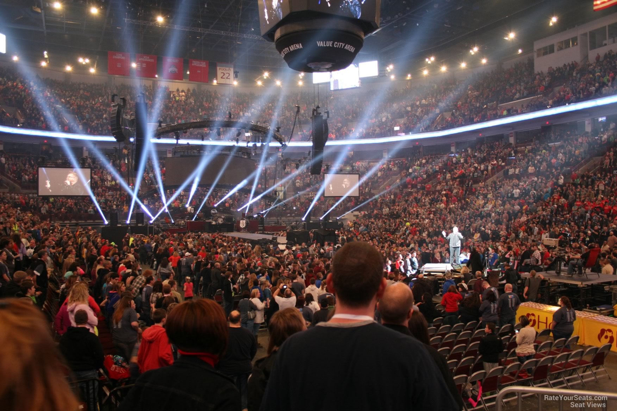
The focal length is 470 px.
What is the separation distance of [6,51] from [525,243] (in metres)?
35.4

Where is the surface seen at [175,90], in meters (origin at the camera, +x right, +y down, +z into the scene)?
(-11.67, -10.09, 41.16)

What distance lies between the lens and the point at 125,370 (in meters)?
5.46

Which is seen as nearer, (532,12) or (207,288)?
(207,288)

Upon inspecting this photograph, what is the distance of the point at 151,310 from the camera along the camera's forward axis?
7.83 metres

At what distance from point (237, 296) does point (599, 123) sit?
25034 mm

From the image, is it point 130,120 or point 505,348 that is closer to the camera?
point 505,348

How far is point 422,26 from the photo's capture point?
95.7 feet

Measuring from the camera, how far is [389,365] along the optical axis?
1.50 meters

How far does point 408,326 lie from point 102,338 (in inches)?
199

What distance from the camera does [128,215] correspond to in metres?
27.2

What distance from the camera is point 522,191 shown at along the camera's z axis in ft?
78.3

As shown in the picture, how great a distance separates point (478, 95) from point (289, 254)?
23810mm

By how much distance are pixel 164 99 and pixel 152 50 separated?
3.88 m

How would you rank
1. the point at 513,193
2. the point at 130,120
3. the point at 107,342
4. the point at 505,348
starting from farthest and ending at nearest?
the point at 513,193 → the point at 130,120 → the point at 505,348 → the point at 107,342

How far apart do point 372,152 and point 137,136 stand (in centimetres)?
2821

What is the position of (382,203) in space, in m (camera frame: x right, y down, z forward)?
(5.00, -0.15, 31.64)

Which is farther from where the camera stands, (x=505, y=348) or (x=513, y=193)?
(x=513, y=193)

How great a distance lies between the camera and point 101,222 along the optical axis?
88.9 feet

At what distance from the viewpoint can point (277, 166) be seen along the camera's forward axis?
39.1 metres

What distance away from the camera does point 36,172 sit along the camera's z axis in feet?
97.7

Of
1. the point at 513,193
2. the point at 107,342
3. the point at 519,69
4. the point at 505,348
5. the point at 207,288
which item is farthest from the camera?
the point at 519,69

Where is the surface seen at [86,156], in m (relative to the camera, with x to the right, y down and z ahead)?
(-16.16, -3.54, 34.06)
